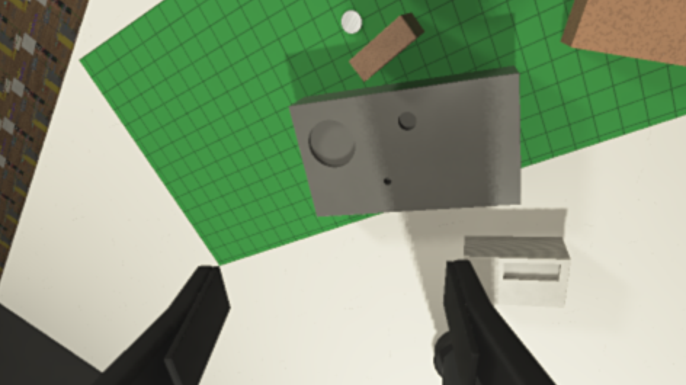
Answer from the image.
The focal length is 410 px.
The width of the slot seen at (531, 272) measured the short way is 2.0 centimeters.
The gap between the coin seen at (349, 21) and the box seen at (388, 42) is 1.9 centimeters.
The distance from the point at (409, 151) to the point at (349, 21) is 12.8 centimeters.
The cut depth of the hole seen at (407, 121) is 1.0 centimeters.
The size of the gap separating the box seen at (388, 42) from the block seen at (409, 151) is 1.4 centimeters.
